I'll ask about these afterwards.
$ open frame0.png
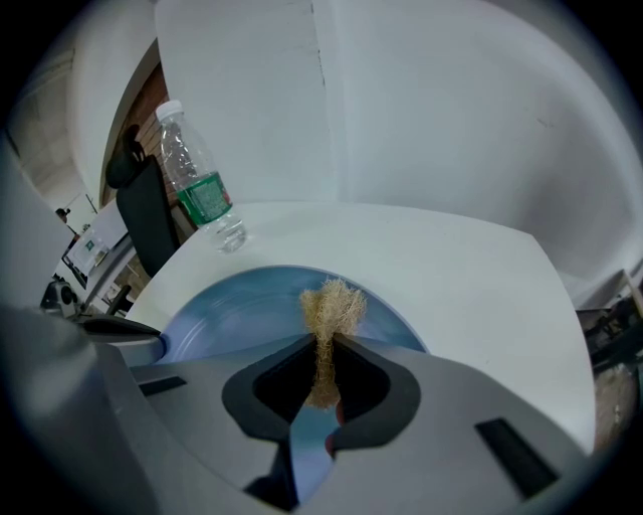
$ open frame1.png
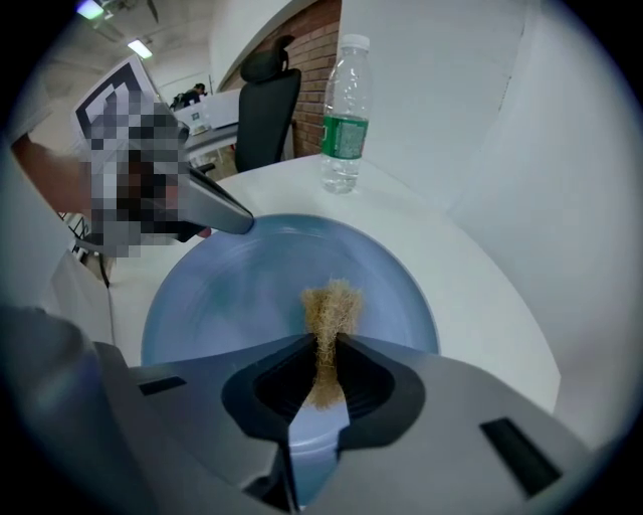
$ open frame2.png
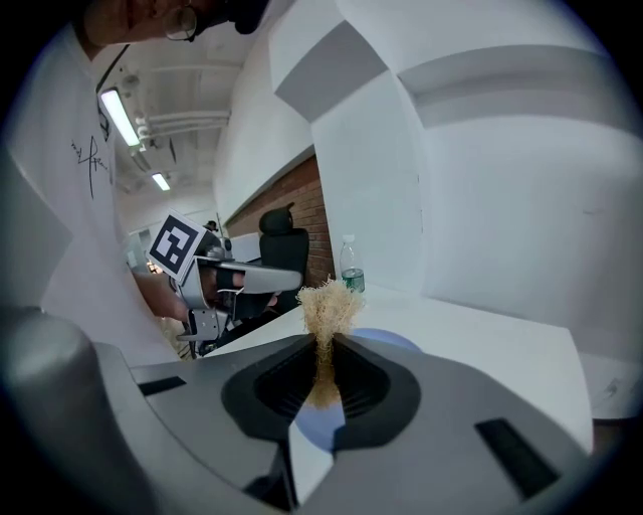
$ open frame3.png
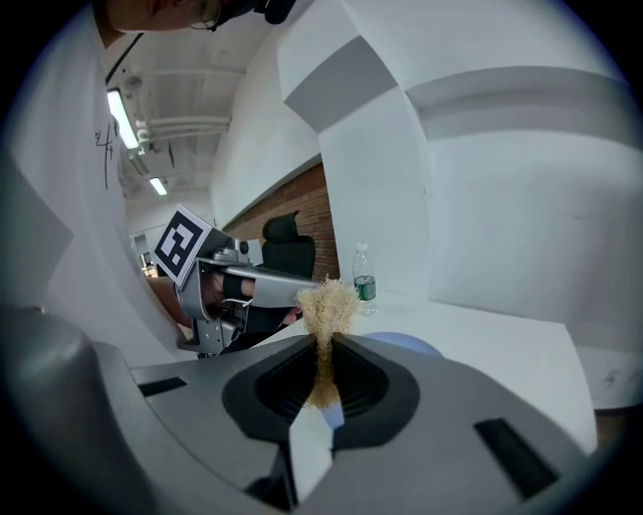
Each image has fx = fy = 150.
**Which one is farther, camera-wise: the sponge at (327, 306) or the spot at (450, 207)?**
the spot at (450, 207)

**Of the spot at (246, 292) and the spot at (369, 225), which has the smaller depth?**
the spot at (246, 292)

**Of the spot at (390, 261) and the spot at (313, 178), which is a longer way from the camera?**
the spot at (313, 178)

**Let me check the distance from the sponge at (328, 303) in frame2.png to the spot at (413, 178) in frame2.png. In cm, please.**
42.2cm

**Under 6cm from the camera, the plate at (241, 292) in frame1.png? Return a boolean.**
false

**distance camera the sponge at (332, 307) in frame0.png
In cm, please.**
10.6cm

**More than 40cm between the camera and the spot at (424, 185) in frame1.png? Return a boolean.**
false

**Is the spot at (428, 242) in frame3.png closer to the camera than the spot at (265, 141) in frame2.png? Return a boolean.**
true

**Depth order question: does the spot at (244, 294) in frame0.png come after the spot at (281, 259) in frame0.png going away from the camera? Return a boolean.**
false

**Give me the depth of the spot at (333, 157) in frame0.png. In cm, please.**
23.8cm

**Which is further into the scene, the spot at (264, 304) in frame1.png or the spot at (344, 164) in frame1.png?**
the spot at (344, 164) in frame1.png

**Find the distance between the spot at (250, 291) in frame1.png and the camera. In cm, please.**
14.3cm

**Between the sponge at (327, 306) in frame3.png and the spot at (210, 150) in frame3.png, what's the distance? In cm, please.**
378.3cm

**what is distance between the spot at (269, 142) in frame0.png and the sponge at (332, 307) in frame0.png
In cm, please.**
31.4cm

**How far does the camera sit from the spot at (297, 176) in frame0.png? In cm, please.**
28.2cm

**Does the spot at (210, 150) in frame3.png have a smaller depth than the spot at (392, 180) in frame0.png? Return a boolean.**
false

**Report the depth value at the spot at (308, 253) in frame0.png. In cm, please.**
20.1cm

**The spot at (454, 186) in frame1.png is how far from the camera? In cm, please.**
20.7cm

